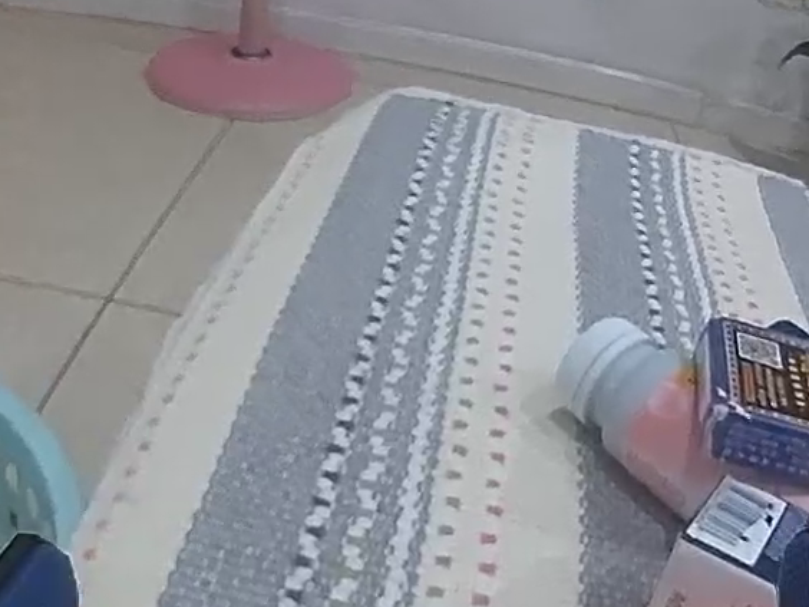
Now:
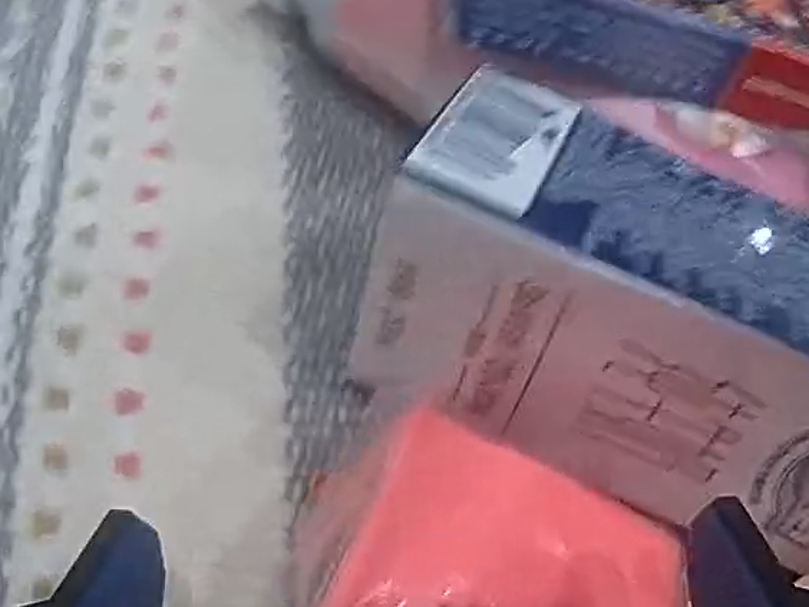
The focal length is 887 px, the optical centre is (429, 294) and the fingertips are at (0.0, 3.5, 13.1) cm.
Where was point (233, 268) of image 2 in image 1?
[545, 595]
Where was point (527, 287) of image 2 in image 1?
out of view
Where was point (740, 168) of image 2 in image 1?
out of view
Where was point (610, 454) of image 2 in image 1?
out of view
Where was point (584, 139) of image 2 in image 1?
[789, 522]
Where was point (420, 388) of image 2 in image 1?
out of view
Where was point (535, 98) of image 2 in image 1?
[759, 496]
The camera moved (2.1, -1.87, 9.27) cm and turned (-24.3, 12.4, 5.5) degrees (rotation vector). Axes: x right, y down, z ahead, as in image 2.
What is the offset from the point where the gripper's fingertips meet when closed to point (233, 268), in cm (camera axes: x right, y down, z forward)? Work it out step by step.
Match in image 1: (545, 595)
Lens distortion: too large to triangulate
Depth by eye ~ 18.3 cm
Right of the camera = (x - centre x) * depth / focal length = (233 - 429) * 18.3 / 887 = -4.0 cm
Down from the camera = (y - centre y) * depth / focal length = (268 - 294) * 18.3 / 887 = -0.5 cm
Offset = (right, down, depth) - fingertips = (-4.0, -0.5, 18.3) - (0.0, 3.5, 13.1) = (-4.0, -4.0, 5.2) cm
Between the fingers? no
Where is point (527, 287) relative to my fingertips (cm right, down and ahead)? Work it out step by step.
Match in image 1: out of view, so can't triangulate
Depth by eye ~ 13.8 cm
Right of the camera = (x - centre x) * depth / focal length = (527 - 429) * 13.8 / 887 = 1.5 cm
Down from the camera = (y - centre y) * depth / focal length = (287 - 294) * 13.8 / 887 = -0.1 cm
Offset = (right, down, depth) - fingertips = (1.5, -0.1, 13.8) - (0.0, 3.5, 13.1) = (1.5, -3.6, 0.7) cm
Between the fingers? no
